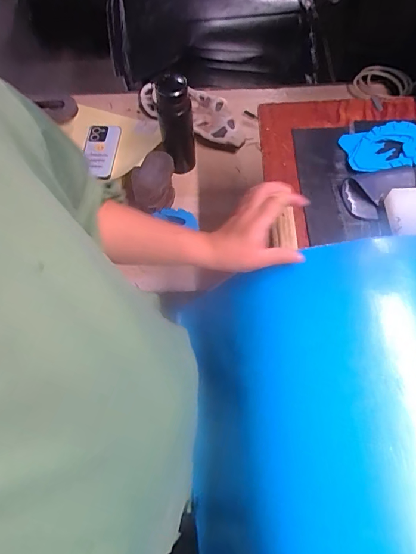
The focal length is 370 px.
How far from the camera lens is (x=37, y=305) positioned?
20.7 centimetres

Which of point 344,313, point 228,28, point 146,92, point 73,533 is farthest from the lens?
point 228,28

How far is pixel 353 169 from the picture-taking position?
0.569 m

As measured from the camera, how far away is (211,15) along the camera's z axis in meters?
1.238

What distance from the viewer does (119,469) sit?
228mm

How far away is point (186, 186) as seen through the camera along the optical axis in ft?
3.045

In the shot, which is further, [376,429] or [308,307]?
[308,307]

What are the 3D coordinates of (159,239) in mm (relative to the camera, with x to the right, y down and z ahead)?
(-61, -47, 469)

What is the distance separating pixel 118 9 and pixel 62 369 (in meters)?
1.409

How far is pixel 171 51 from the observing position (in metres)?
1.150

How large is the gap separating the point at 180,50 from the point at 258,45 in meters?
0.240

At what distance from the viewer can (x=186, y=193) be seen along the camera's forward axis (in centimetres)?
91.0

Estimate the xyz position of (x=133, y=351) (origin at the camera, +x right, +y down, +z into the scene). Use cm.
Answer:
(-4.9, 4.9, 24.7)

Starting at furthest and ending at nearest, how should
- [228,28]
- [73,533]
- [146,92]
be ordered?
[228,28], [146,92], [73,533]

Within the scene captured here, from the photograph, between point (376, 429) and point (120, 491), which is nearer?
point (120, 491)

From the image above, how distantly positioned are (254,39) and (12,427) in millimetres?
1296

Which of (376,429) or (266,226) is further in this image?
(266,226)

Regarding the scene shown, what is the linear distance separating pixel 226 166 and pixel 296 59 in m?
0.548

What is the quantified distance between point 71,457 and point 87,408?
0.026m

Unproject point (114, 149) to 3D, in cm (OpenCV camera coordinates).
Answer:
(-24.2, -33.0, 97.1)

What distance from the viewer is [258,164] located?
0.941 m

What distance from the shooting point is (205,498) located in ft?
1.684

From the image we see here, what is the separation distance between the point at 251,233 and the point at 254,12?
106.3 cm
